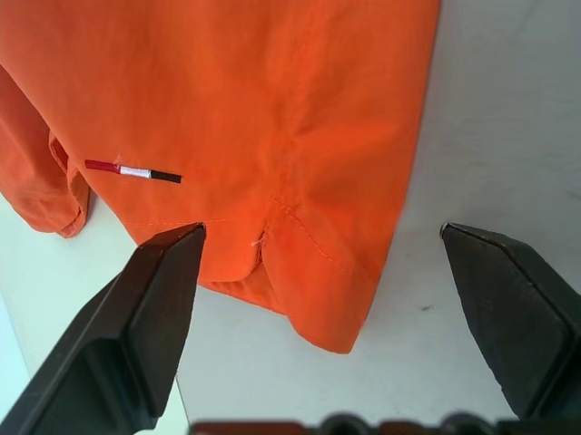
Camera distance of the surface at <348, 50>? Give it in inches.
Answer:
3.6 in
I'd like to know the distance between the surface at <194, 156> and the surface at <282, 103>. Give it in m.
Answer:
0.046 m
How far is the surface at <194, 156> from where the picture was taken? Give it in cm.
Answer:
13.7 cm
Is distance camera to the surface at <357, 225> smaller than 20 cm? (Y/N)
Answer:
Y
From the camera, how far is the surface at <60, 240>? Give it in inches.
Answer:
12.0 in
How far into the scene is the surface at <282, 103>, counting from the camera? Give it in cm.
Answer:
10.7 cm
